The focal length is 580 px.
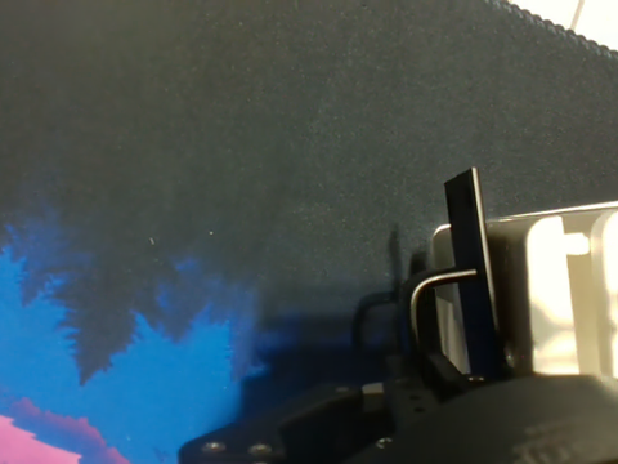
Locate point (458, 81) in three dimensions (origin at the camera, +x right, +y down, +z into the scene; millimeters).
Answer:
(95, -95, 367)

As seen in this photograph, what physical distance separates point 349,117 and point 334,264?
92mm

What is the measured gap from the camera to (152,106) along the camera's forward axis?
35.5 centimetres

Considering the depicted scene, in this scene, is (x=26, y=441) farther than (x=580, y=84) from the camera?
No

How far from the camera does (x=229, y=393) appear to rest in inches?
14.03

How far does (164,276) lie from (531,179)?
23.7 centimetres

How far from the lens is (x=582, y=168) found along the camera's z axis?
1.218 feet

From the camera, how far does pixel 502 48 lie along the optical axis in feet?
1.210

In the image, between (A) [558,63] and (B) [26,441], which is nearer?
(B) [26,441]

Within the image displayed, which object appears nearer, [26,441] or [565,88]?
[26,441]

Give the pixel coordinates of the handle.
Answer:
(443, 276)

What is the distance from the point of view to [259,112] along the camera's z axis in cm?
35.9

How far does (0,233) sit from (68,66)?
107 mm

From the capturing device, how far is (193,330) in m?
0.356

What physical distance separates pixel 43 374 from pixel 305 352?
15.6 cm

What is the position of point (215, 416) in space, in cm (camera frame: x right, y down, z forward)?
(-5.7, 11.2, 35.5)

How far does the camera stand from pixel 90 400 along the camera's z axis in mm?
351

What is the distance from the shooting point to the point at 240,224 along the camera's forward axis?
0.358 metres
